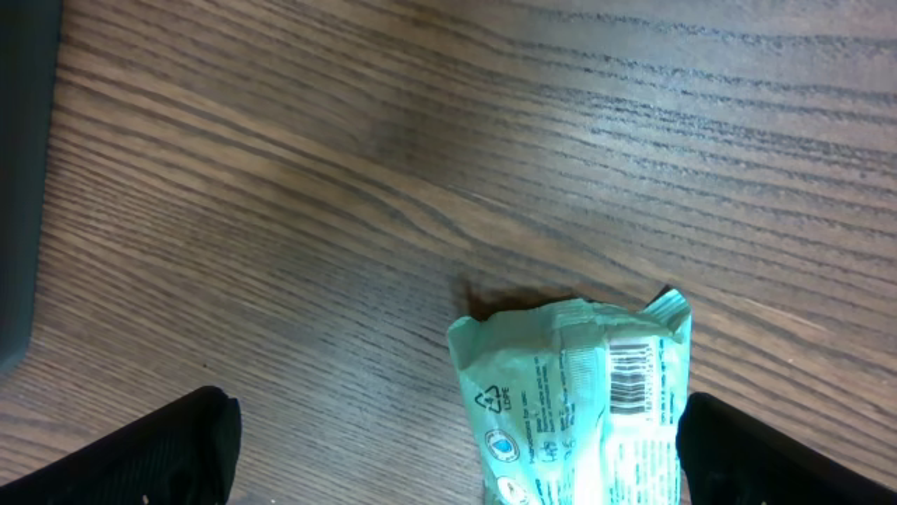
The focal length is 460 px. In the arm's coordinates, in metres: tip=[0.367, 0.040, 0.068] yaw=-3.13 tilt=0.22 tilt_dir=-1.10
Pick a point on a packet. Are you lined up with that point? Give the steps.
Packet: at (571, 366)
Going straight down, the gripper lands at: (468, 292)
Offset right in the picture ≈ 0.036 m
Offset up in the picture ≈ -0.018 m
Picture right, in the arm's axes = (cos(yaw), sin(yaw)) = (cos(-3.13), sin(-3.13)) = (-1.000, -0.012)
Picture up, in the arm's axes = (-sin(yaw), cos(yaw)) = (0.012, -1.000)
Move = offset right × picture right + offset up × picture up = 0.036 × (-1.000, -0.012) + (-0.018) × (0.012, -1.000) = (-0.036, 0.018) m
Goal = tip + move = (0.367, 0.040) + (-0.036, 0.018) = (0.331, 0.058) m
Length of the move = √((-0.036)² + 0.018²) = 0.040 m
Lined up (within 0.02 m)? 0.040 ≥ 0.02, so no
